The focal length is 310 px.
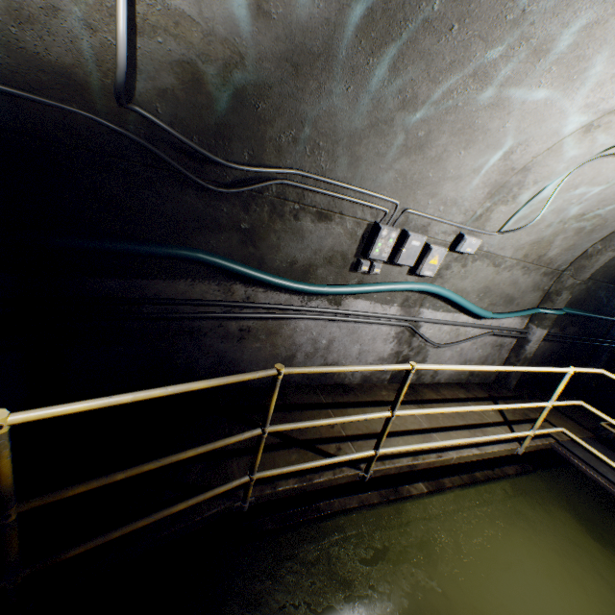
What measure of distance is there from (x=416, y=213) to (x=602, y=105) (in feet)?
5.31

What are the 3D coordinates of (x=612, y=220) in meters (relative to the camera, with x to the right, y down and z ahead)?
(4.17, -1.19, 4.21)

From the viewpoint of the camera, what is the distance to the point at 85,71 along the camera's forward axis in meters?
1.73

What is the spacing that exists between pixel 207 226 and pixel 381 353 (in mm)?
2943

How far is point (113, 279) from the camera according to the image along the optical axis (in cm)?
248

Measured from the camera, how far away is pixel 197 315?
9.39 ft

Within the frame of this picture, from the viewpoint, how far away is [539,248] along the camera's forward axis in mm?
4422

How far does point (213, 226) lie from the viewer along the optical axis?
8.91ft

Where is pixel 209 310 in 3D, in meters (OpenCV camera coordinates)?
(-0.98, 0.03, 3.10)

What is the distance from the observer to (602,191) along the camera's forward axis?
12.0ft

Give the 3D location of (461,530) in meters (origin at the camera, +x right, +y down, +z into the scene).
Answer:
(1.92, 2.78, 3.83)

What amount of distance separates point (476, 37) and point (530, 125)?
3.73 feet

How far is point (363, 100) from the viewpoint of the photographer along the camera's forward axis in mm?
2371

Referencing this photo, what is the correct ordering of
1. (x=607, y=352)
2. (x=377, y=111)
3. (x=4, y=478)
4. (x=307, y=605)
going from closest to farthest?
(x=4, y=478) < (x=377, y=111) < (x=307, y=605) < (x=607, y=352)

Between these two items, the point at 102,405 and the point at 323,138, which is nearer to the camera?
the point at 102,405

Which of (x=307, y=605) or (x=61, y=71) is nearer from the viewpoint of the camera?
(x=61, y=71)

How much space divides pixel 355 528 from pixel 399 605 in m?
0.70

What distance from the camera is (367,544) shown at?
11.1ft

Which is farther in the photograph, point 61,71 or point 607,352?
point 607,352

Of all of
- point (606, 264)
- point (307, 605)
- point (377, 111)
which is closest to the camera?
point (377, 111)

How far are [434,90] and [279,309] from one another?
2365 millimetres

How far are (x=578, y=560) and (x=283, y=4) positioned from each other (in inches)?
252

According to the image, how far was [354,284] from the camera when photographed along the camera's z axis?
359 centimetres
